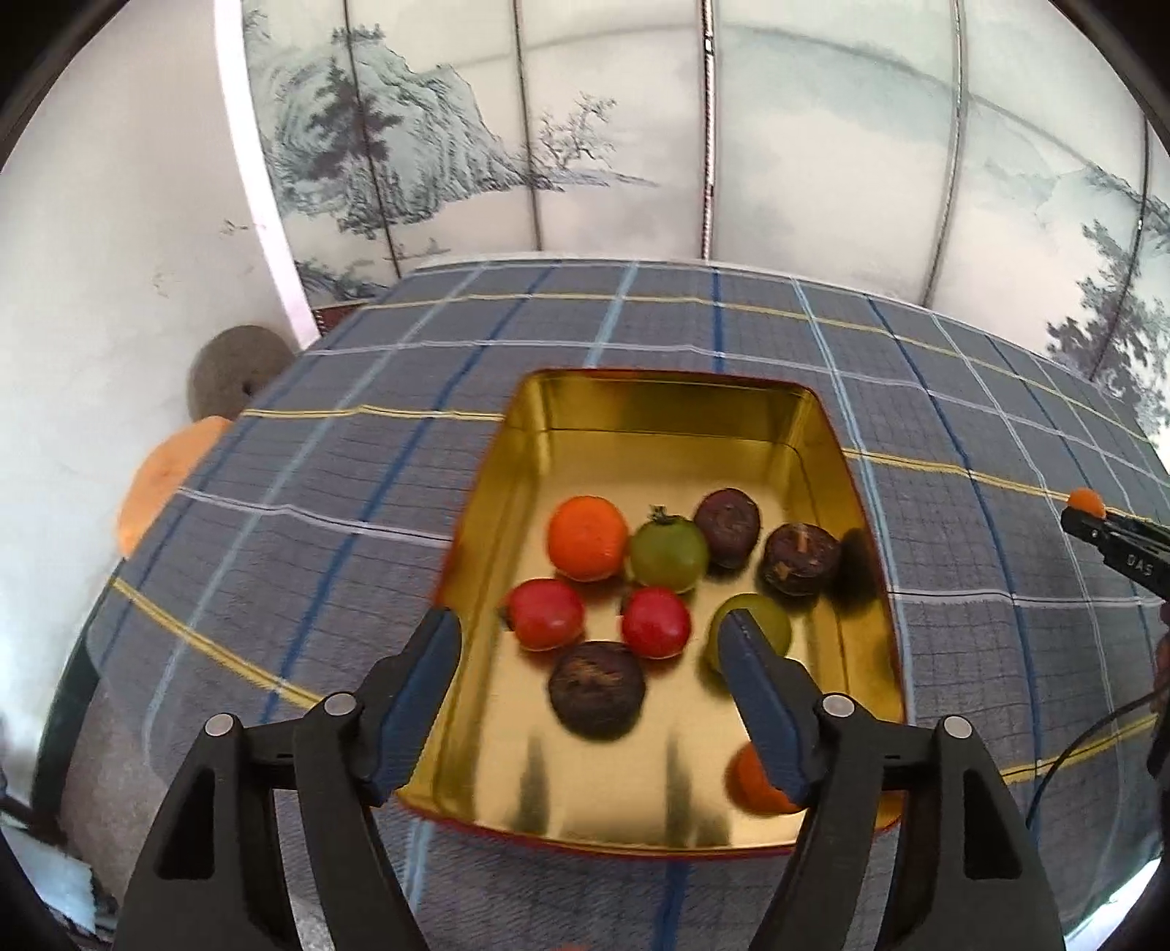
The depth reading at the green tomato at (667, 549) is 192 mm.
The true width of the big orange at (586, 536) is 37 mm.
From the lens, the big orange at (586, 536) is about 199 mm away.
